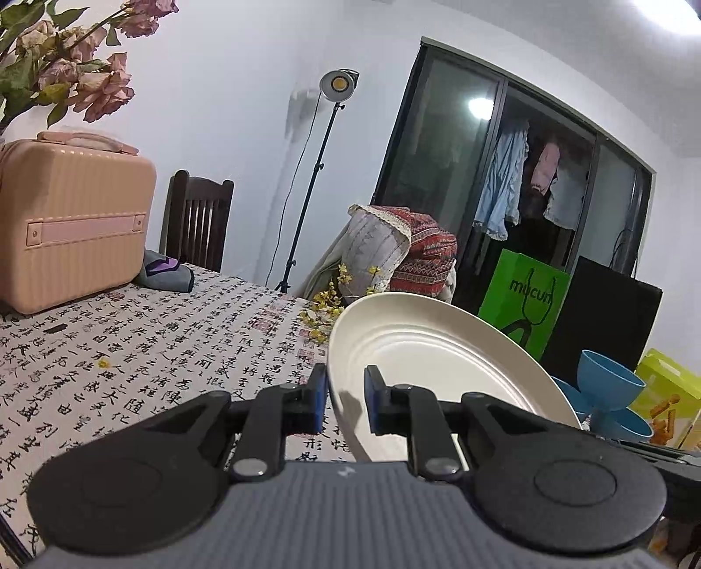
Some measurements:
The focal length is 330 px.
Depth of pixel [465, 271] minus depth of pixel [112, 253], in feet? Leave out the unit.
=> 8.4
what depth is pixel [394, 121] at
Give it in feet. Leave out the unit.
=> 6.3
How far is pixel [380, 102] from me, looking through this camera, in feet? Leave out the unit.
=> 6.2
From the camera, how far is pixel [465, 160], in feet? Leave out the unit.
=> 6.8
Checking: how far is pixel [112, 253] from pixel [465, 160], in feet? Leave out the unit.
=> 7.3
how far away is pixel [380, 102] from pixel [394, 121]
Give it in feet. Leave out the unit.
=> 0.5
